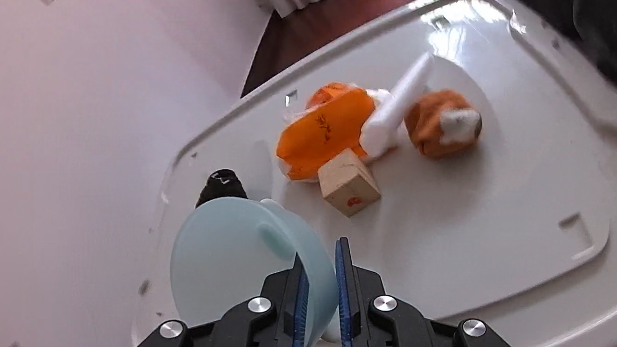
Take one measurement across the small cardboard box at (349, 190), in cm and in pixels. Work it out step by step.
Actual size ≈ 4.9 cm
Edge pixels: (329, 159), (362, 209)
Size in the image = √((362 − 329)² + (209 − 159)²) = 60 px
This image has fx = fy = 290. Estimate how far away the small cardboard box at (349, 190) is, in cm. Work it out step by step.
Distance = focal length × actual size ÷ size in the image = 290 × 4.9 ÷ 60 = 23.7 cm
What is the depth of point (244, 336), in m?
0.061
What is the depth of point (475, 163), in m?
0.193
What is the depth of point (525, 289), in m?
0.130
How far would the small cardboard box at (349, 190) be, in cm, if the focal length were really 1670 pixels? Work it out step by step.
Distance = focal length × actual size ÷ size in the image = 1670 × 4.9 ÷ 60 = 136.4 cm
